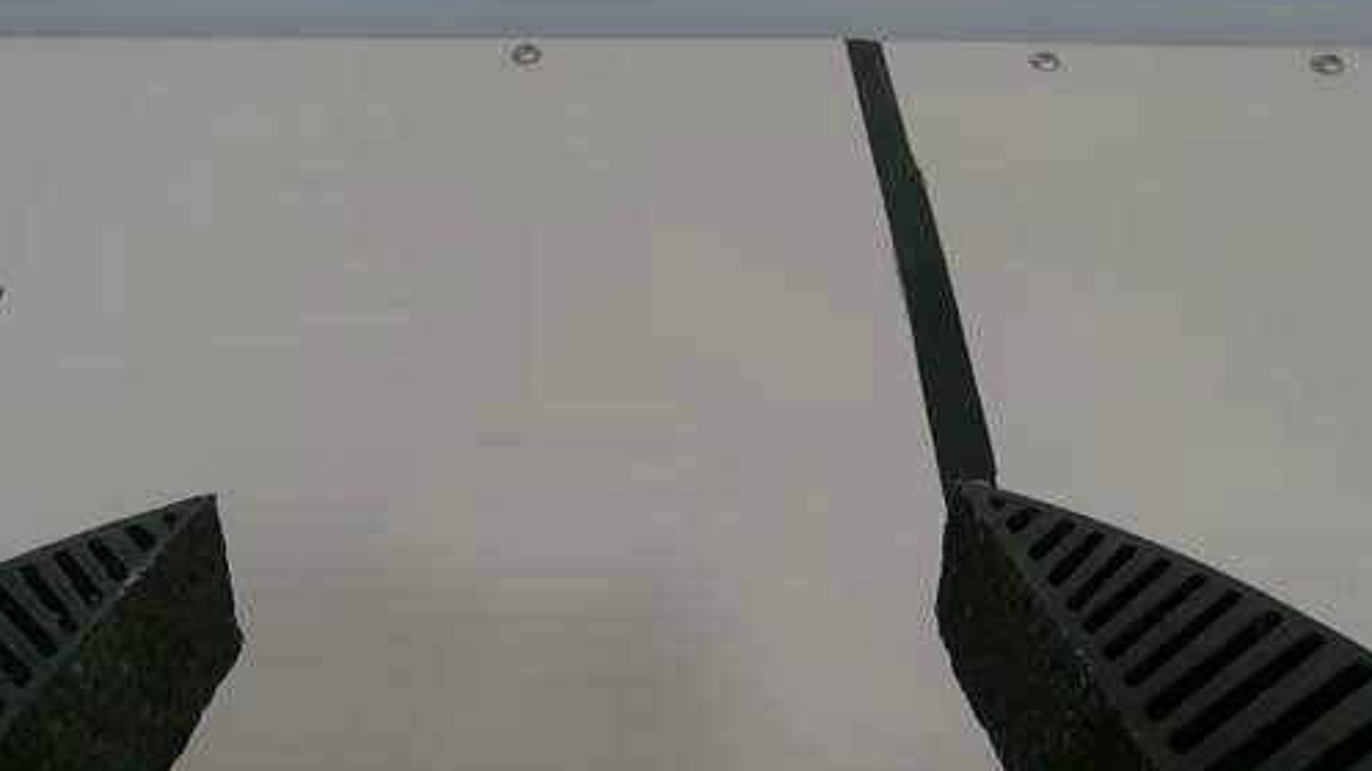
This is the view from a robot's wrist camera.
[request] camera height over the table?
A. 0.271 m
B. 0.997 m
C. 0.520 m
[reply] A
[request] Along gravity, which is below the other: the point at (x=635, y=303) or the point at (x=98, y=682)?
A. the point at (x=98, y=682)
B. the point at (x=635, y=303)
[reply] B
